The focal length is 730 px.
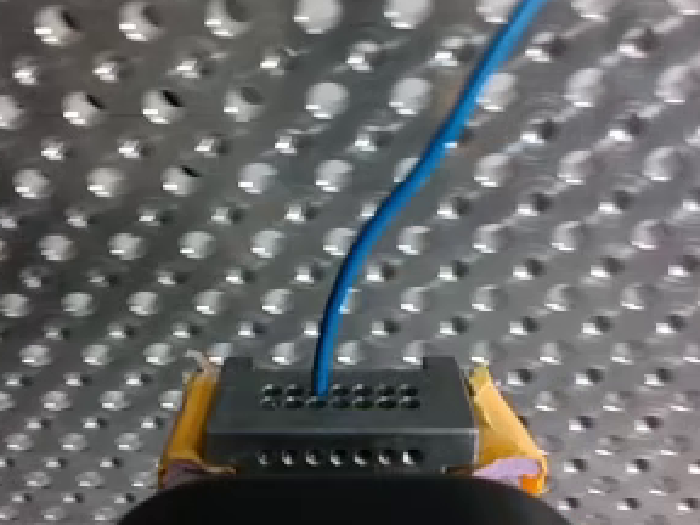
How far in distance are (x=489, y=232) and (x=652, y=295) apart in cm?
5.0

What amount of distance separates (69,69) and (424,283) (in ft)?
0.35

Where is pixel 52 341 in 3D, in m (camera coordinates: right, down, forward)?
(-0.092, 0.025, 0.224)

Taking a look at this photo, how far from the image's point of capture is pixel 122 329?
0.22 metres

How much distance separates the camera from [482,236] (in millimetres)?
196

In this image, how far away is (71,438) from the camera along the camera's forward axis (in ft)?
0.83

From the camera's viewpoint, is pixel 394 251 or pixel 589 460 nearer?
pixel 394 251

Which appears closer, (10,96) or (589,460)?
(10,96)

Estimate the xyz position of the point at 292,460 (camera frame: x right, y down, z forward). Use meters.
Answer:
(-0.009, 0.030, 0.108)

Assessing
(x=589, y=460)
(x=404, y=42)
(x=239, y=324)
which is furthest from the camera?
(x=589, y=460)

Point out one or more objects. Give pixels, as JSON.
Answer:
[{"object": "thin blue cable", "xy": [380, 215]}]

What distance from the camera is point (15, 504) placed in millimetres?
271

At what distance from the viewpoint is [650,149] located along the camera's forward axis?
0.18m

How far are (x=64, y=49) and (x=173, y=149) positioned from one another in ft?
0.11

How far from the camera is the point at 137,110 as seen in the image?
180mm

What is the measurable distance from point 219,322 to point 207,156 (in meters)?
0.05

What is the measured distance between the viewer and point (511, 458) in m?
0.11

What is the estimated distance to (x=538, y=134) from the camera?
179 millimetres
